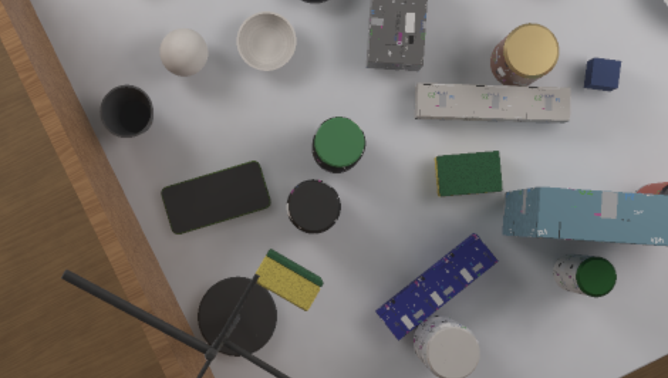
<question>What is the true 3D distance from the box at (492, 103) to the spot at pixel (209, 166)?</question>
<answer>roughly 0.41 meters</answer>
<question>Give the depth of the block at (603, 74) relative to the camera.</question>
<answer>roughly 1.50 meters</answer>
<question>Find the depth of the box at (492, 103).</question>
<answer>roughly 1.49 meters</answer>
<question>How far off is the block at (603, 74) from the spot at pixel (421, 276)?</question>
<answer>roughly 0.38 meters</answer>
